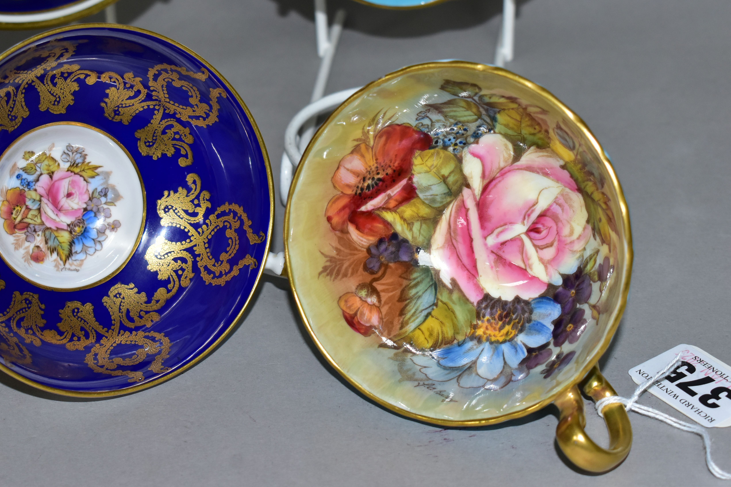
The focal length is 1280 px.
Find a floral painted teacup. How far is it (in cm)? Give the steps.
Location: (464, 250)
Opposite edges: (364, 88), (596, 471)
Span in pixels = √((596 − 364)² + (471 − 88)²) = 448 px
Physical span ≈ 12.2 cm
Distance = focal length × physical span / span in pixels = 1280 × 12.2 / 448 = 34.9 cm
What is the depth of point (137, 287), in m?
0.368
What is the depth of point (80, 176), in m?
0.372
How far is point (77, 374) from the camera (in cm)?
34.9
